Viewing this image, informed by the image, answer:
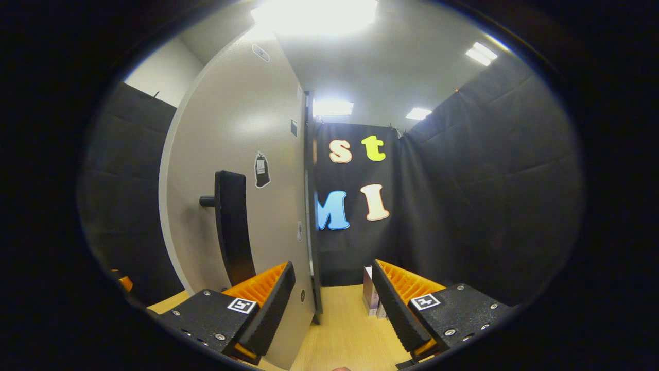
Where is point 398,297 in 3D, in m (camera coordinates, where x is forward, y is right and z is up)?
(0.077, 0.043, -0.079)

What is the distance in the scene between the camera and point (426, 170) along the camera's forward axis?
3.034ft

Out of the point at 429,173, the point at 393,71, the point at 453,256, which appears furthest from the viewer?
the point at 393,71

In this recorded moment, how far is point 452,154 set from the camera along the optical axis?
0.70m

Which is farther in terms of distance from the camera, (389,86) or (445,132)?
(389,86)

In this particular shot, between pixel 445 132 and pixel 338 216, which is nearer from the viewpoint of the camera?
pixel 445 132

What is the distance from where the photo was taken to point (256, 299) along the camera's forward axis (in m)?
0.08

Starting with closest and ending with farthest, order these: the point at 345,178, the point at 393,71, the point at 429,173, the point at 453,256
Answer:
the point at 453,256
the point at 429,173
the point at 345,178
the point at 393,71

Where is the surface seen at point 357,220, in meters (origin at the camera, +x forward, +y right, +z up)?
(1.031, 0.167, -0.226)

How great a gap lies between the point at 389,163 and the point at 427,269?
88.8 cm

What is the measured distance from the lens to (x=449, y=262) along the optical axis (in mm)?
643

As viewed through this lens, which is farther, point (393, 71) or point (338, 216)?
point (393, 71)

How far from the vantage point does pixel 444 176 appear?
774mm

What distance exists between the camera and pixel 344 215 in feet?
3.41

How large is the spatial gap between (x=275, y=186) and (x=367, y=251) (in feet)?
2.94

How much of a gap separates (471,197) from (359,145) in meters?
0.91

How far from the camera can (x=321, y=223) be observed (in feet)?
3.33

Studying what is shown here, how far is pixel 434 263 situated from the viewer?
72.5 cm

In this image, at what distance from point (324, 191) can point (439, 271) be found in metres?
0.93

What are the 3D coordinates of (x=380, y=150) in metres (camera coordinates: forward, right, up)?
(1.225, 0.388, 0.344)

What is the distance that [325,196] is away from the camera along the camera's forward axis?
107.5cm

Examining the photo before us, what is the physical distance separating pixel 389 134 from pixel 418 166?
0.48 meters
